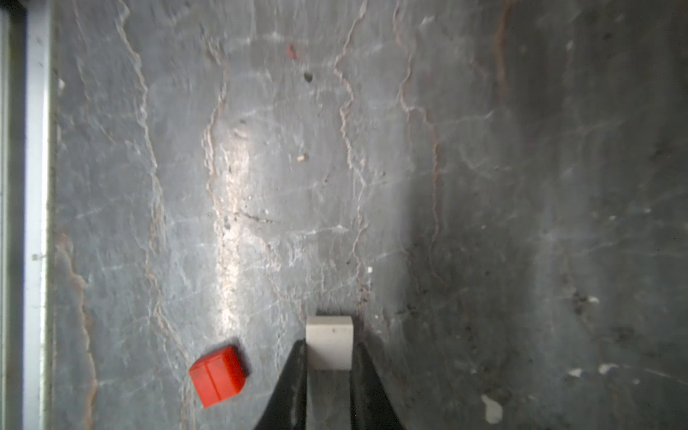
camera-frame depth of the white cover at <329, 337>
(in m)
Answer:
0.091 metres
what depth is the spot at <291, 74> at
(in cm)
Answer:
9.9 centimetres
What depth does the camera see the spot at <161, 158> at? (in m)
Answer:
0.100 metres
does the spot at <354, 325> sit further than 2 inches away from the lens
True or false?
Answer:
true
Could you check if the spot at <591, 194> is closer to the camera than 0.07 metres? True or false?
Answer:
false
